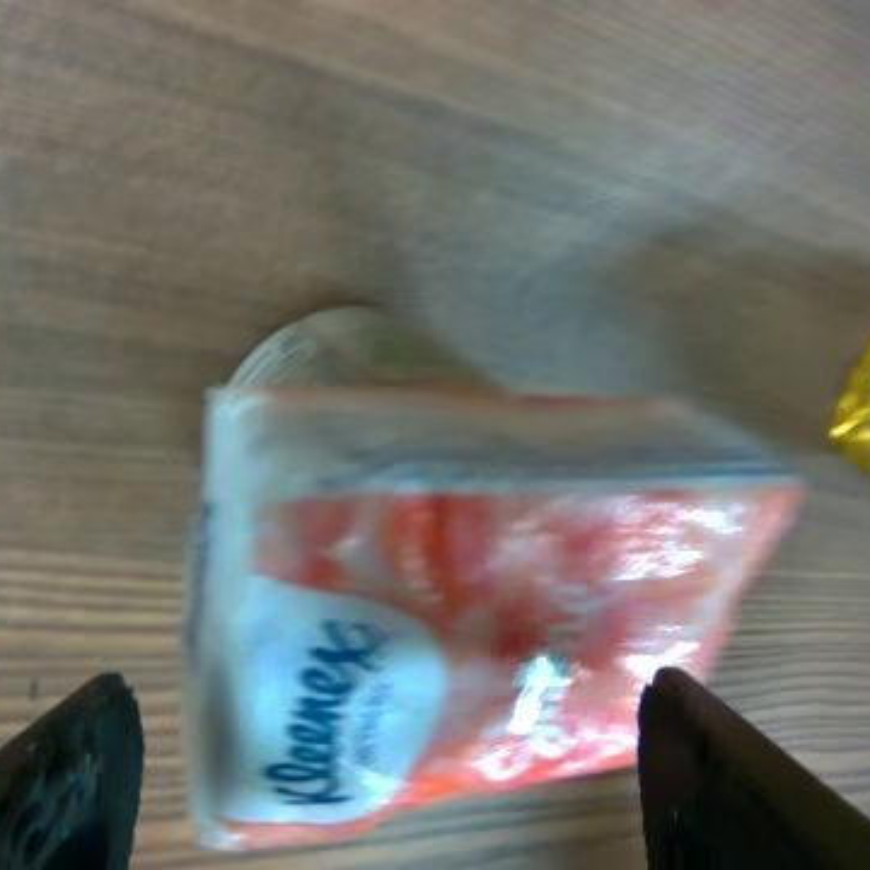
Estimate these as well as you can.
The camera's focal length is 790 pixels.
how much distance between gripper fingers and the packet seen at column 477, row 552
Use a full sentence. The distance from the fingertips to the packet seen at column 477, row 552 is 2.5 cm.
